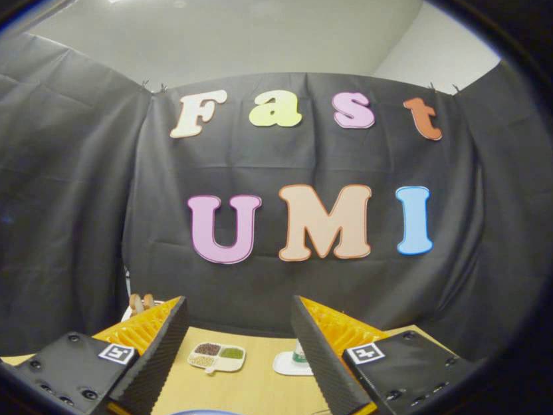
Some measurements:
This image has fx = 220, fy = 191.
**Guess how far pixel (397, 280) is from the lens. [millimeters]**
Approximately 691 mm.

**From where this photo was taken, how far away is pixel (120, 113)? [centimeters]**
I'd say 79.7 cm.

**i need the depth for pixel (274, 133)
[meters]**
Depth: 0.866 m.

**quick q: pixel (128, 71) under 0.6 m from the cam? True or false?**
False

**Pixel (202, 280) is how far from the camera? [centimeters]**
I'd estimate 76.4 cm.

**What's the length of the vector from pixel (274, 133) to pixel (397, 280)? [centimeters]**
~83.2 cm

